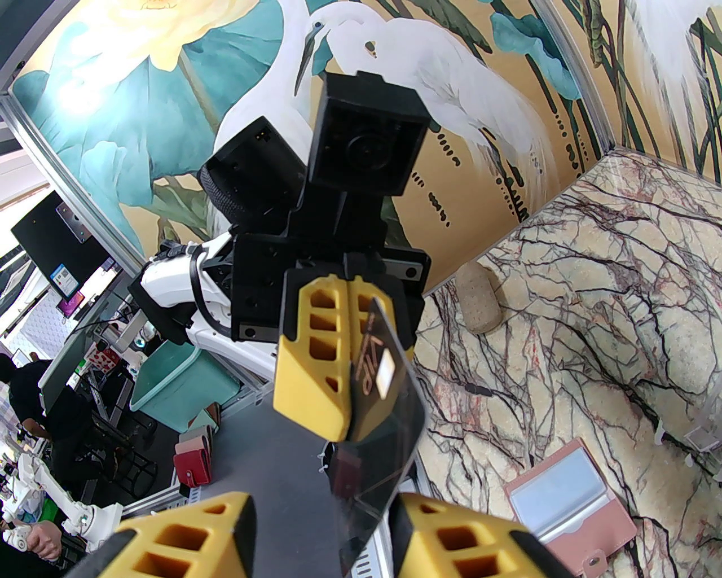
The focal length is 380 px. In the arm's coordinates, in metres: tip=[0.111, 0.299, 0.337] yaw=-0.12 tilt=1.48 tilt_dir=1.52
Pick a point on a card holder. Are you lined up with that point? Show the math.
Card holder: at (598, 533)
Where the gripper would land, going straight down: (361, 495)
Offset right in the image ≈ 0.082 m
Offset up in the image ≈ 0.009 m, after correcting for the viewing angle (in raw pixels, the point is below the landing spot)
Image right, in the arm's axes = (cos(yaw), sin(yaw)) = (cos(-0.12), sin(-0.12)) = (0.993, -0.120)
Image up, in the arm's axes = (-sin(yaw), cos(yaw)) = (0.120, 0.993)
Move = offset right · image right + offset up · image up = 0.082 · (0.993, -0.120) + 0.009 · (0.120, 0.993) = (0.083, -0.001) m
New position = tip + move = (0.111, 0.299) + (0.083, -0.001) = (0.194, 0.298) m
Distance to move = √(0.083² + (-0.001)²) = 0.083 m
Lined up (within 0.02 m)? 0.083 ≥ 0.02, so no
